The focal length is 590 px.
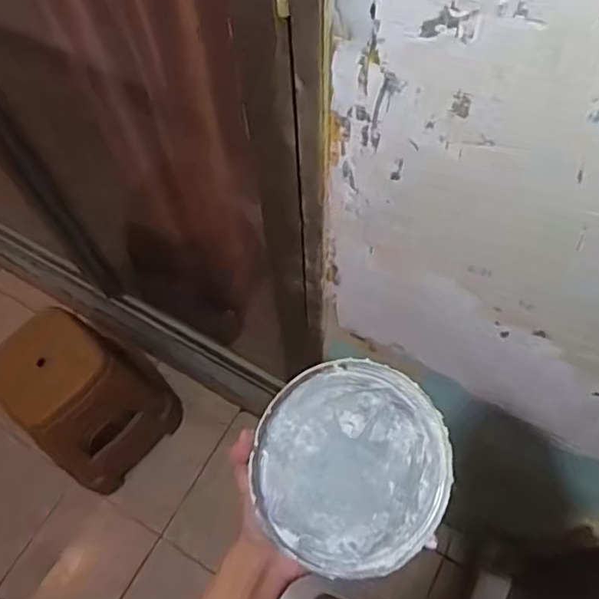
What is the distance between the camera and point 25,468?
1.921 m

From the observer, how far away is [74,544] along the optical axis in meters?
1.822

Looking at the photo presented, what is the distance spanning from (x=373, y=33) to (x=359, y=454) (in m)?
0.336

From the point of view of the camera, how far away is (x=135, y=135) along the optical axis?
145.0cm

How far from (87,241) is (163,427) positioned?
0.627 meters

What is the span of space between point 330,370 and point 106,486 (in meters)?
1.535

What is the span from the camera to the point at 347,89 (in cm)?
53.8

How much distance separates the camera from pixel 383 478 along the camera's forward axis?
45.4 centimetres

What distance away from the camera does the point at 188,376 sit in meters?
1.960

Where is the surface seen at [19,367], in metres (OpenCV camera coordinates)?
(-0.684, 0.166, 1.442)

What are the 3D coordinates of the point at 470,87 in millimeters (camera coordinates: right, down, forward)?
(138, -171, 469)

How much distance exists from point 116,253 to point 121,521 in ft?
2.712

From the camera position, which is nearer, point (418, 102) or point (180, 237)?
point (418, 102)

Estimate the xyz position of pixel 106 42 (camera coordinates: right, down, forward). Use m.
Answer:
(-0.383, -0.511, 1.146)

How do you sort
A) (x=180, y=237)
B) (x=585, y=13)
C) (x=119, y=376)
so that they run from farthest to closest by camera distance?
(x=180, y=237)
(x=119, y=376)
(x=585, y=13)

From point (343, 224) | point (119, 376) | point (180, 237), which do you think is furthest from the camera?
point (180, 237)

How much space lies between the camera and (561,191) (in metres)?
0.509

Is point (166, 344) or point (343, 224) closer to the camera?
point (343, 224)

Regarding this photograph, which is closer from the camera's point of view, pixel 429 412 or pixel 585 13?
pixel 585 13

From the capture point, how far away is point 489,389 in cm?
89.6

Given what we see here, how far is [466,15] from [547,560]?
1356 millimetres

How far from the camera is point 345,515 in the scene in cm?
44.7

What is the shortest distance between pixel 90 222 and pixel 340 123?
123.9cm
